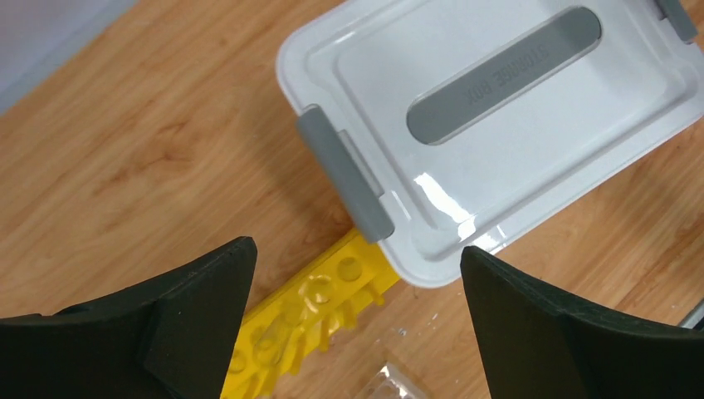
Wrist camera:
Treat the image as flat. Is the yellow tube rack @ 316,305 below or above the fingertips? Below
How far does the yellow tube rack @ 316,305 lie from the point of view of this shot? 31.2cm
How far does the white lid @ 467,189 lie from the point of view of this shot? 25.5cm
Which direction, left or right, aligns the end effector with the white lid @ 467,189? Right
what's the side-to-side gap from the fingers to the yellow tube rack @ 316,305 Left by 3.7cm
